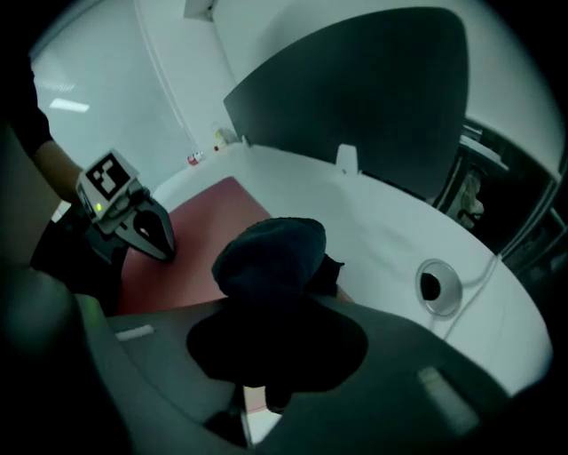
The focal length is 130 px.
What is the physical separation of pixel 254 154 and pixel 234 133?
44.3 centimetres

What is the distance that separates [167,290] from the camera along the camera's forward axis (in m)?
0.155

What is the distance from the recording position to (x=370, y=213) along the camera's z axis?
6.17 inches

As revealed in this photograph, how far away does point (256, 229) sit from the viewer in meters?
0.108

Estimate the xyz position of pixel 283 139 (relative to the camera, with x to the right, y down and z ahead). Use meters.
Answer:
(-0.001, -0.238, 0.333)

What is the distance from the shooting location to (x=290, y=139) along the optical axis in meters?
0.309

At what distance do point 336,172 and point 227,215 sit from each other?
220 millimetres

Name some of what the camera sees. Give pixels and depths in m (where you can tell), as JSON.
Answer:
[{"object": "dark partition panel", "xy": [354, 89]}, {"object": "cable grommet", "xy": [432, 287]}, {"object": "bunched dark cloth", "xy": [271, 254], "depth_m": 0.090}]

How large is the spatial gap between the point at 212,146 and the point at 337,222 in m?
0.840

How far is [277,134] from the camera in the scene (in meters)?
0.340

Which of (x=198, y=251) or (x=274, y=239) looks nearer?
(x=274, y=239)

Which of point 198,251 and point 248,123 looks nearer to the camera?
point 198,251

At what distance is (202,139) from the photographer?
64.0cm

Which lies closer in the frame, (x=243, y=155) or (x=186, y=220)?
(x=186, y=220)

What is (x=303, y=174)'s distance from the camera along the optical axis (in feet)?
0.859

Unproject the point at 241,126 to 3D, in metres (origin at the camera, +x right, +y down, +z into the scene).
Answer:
(-0.180, -0.426, 0.488)

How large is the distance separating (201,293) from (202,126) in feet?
2.932

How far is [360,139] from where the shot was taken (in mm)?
168
